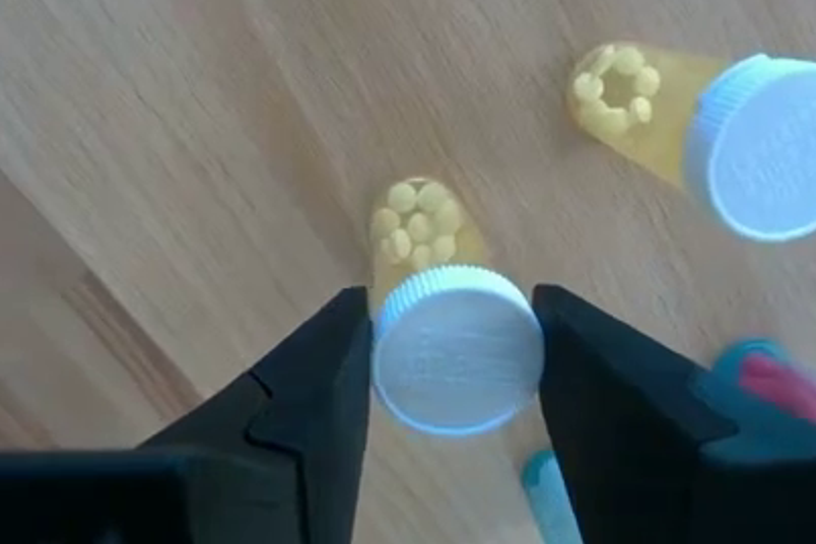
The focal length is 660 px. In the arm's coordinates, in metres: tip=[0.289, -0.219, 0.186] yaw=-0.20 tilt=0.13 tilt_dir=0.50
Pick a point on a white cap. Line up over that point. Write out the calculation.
White cap: at (459, 337)
Going straight down, the gripper lands at: (462, 311)
Error right in the image ~ -0.004 m
Error up in the image ~ 0.002 m
Image right, in the arm's axes = (cos(yaw), sin(yaw)) = (cos(-0.20), sin(-0.20)) = (0.980, -0.199)
Image up, in the arm's axes = (-sin(yaw), cos(yaw)) = (0.199, 0.980)
Move = error right * image right + error up * image up = -0.004 * (0.980, -0.199) + 0.002 * (0.199, 0.980) = (-0.004, 0.003) m
Goal = tip + move = (0.289, -0.219) + (-0.004, 0.003) = (0.285, -0.216) m
Distance to move = sqrt((-0.004)**2 + 0.003**2) = 0.005 m
Lined up to begin with (within 0.02 m)? 0.005 < 0.02, so yes
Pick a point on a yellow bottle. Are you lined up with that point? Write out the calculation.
Yellow bottle: at (754, 128)
Going straight down, the gripper lands at: (462, 311)
Error right in the image ~ 0.037 m
Error up in the image ~ 0.032 m
Image right, in the arm's axes = (cos(yaw), sin(yaw)) = (cos(-0.20), sin(-0.20)) = (0.980, -0.199)
Image up, in the arm's axes = (-sin(yaw), cos(yaw)) = (0.199, 0.980)
Move = error right * image right + error up * image up = 0.037 * (0.980, -0.199) + 0.032 * (0.199, 0.980) = (0.043, 0.024) m
Goal = tip + move = (0.289, -0.219) + (0.043, 0.024) = (0.332, -0.195) m
Distance to move = sqrt(0.043**2 + 0.024**2) = 0.049 m
Lined up (within 0.02 m)? 0.049 >= 0.02, so no
